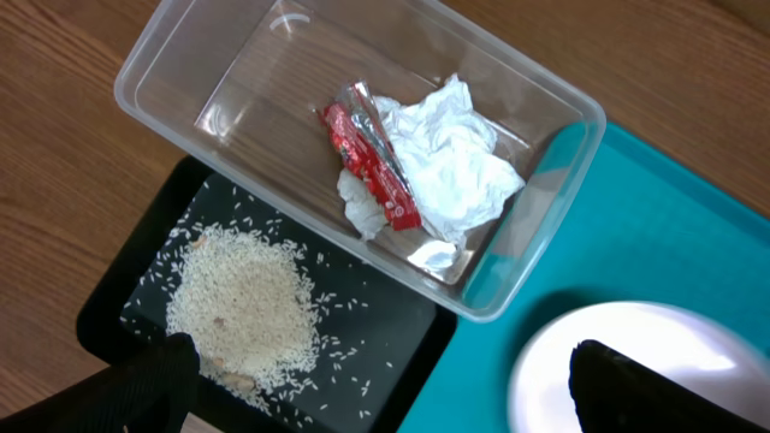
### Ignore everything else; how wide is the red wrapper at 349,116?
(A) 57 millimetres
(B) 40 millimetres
(B)

